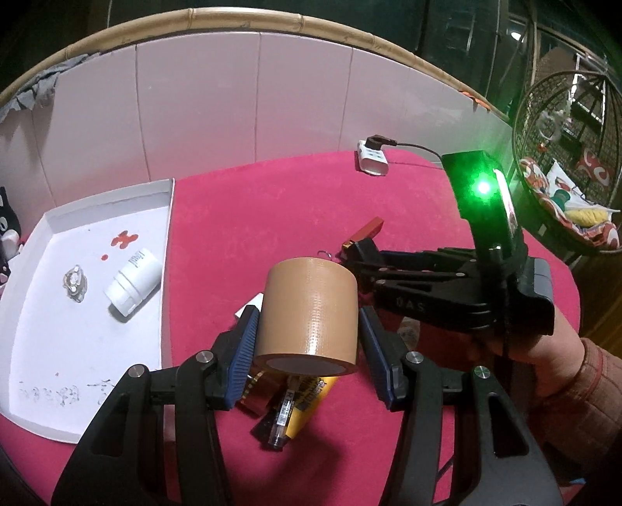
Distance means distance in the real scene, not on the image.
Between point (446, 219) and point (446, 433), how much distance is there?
32.2 cm

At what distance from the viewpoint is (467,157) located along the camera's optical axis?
0.102m

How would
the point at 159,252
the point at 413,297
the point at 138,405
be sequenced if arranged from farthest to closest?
the point at 159,252
the point at 413,297
the point at 138,405

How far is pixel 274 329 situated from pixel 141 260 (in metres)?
0.156

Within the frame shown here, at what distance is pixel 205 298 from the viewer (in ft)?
0.667

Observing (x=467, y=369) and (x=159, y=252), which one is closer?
(x=467, y=369)

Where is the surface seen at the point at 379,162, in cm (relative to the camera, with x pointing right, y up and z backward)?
(13.6, 17.6, -41.8)

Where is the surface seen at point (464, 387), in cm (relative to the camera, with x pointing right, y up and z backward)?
(5.6, -4.8, -6.3)

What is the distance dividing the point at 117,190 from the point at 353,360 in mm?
355

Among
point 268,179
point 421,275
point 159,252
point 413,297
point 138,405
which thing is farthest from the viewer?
point 268,179

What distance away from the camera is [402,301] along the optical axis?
140 mm

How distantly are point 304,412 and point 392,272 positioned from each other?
0.119 metres

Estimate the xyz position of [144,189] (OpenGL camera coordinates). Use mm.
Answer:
(-229, 92, -270)

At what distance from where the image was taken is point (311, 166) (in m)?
0.427

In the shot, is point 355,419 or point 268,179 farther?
point 268,179

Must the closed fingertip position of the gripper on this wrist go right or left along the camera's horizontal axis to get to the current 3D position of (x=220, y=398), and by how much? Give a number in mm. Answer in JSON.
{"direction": "left", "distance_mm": 27}

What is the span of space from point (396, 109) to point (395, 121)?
3.4 cm

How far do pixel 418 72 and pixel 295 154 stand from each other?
429 millimetres

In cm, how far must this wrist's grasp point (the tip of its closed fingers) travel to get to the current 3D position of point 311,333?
3.8

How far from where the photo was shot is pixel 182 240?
25.4 cm

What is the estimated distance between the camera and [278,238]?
0.273 metres

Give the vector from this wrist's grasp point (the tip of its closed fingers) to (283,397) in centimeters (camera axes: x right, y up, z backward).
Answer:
(-1.5, -5.6, -0.2)

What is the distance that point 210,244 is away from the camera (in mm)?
254

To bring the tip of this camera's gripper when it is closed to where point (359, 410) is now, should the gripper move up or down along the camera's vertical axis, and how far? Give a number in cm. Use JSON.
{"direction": "down", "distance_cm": 7.8}

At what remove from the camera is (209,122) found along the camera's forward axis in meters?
0.327

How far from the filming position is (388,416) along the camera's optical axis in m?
0.142
